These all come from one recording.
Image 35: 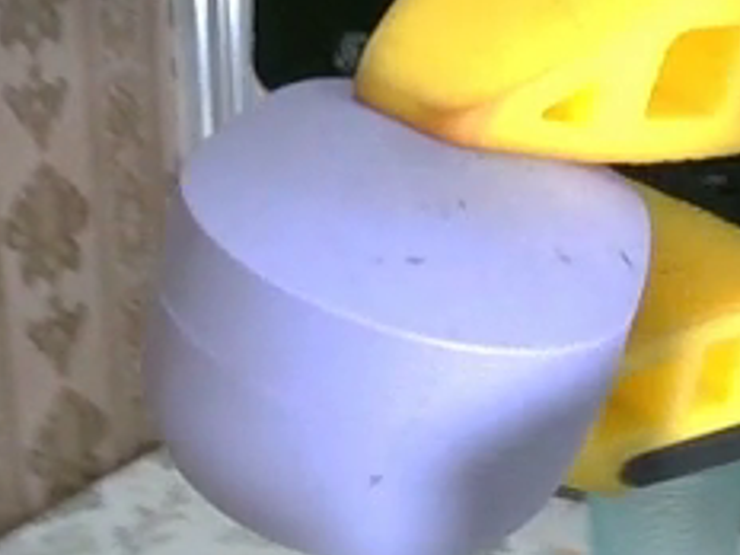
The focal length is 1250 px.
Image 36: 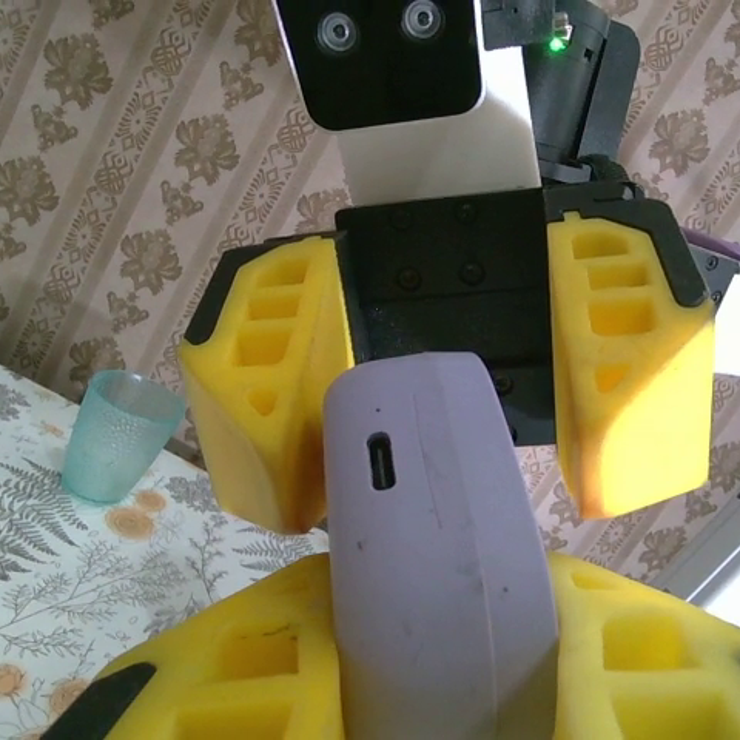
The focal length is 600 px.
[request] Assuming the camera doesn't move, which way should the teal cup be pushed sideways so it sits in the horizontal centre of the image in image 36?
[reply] right
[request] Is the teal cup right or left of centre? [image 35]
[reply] right
